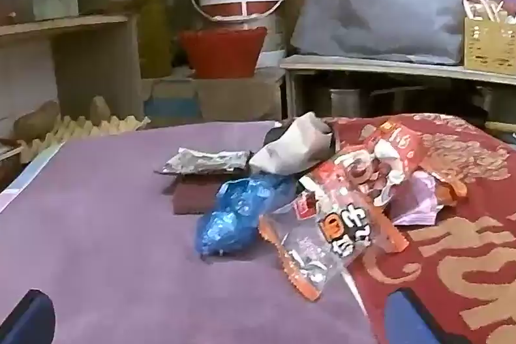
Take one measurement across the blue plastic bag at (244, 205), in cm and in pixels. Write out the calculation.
Physical size ≈ 8.3 cm
Edge pixels: (200, 254), (273, 175)
Size in pixels = √((273 − 200)² + (254 − 175)²) = 108 px
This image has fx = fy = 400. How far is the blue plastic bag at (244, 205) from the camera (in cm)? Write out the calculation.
Depth = focal length × physical size / size in pixels = 400 × 8.3 / 108 = 30.7 cm
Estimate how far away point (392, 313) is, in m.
0.105
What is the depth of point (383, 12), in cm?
92.3
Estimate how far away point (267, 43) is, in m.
1.154
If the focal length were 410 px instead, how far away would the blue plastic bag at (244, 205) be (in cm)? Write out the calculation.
Depth = focal length × physical size / size in pixels = 410 × 8.3 / 108 = 31.5 cm
